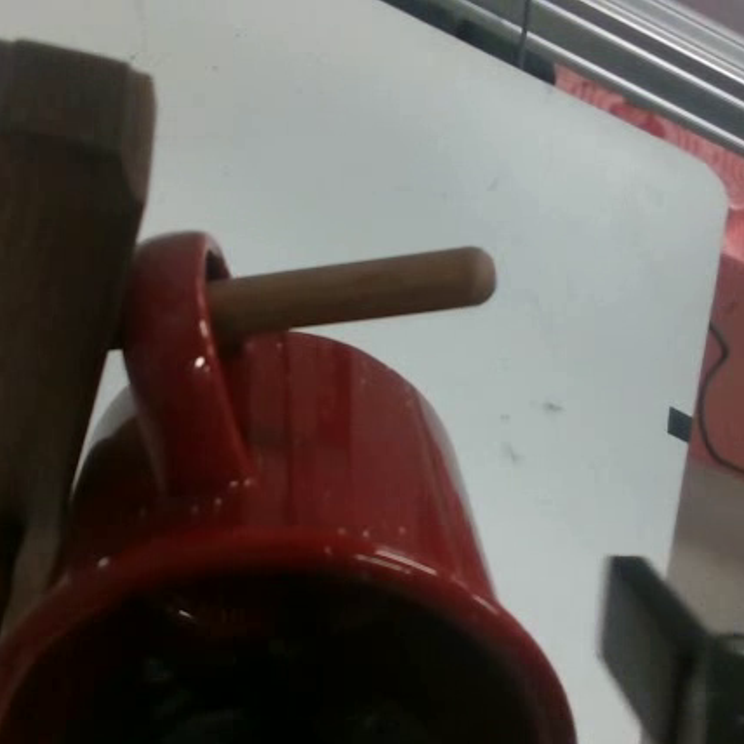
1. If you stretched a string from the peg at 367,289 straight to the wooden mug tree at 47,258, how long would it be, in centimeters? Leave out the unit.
4.4
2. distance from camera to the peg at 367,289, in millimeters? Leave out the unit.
147
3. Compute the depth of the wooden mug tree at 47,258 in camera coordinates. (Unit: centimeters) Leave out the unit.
13.8
